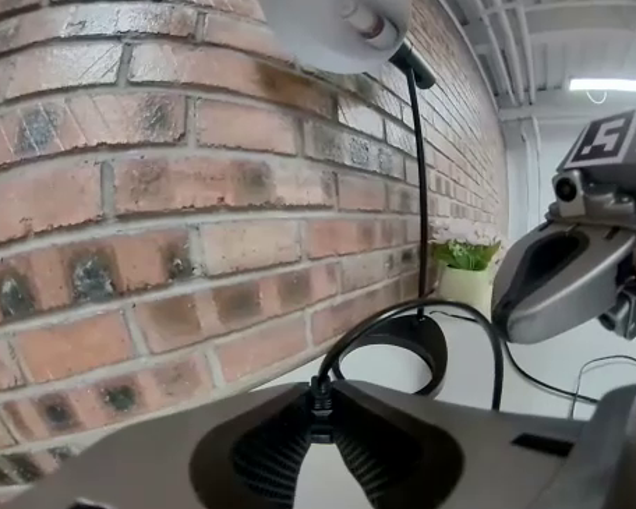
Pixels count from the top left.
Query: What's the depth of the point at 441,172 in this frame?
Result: 0.515 metres
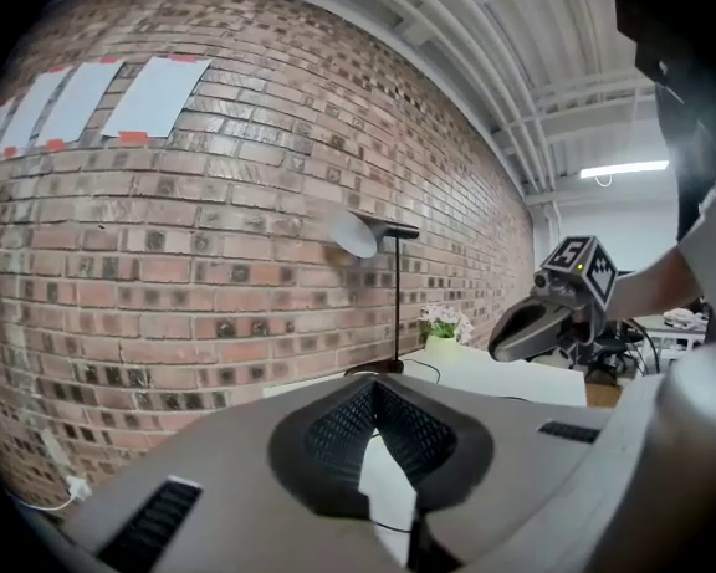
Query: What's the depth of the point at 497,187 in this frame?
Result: 1.305 metres
